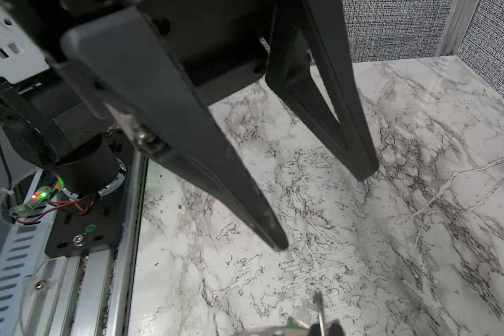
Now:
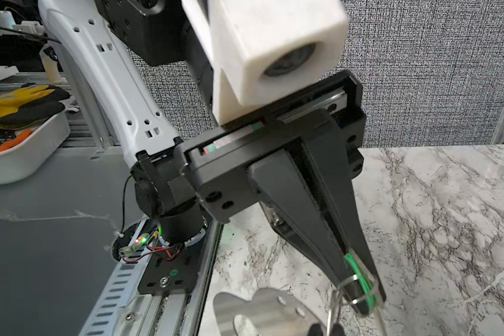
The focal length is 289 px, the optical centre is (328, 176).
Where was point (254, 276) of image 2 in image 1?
[192, 218]
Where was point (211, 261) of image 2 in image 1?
[137, 209]
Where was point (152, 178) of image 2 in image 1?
[26, 115]
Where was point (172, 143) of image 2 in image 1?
[45, 66]
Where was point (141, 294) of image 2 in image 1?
[51, 258]
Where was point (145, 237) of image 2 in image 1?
[44, 192]
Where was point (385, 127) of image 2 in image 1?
hidden
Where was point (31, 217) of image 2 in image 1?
out of view
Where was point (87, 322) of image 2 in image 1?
out of view
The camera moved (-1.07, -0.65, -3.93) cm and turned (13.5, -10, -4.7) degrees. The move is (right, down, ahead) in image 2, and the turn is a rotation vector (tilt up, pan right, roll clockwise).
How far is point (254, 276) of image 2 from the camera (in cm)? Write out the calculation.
Same point in image 1: (192, 218)
Lens distortion: small, but non-square pixels can throw off triangulation
Depth by eye ~ 41.7 cm
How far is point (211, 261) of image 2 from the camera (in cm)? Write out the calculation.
Same point in image 1: (137, 209)
Lens distortion: small, but non-square pixels can throw off triangulation
Depth by eye ~ 43.4 cm
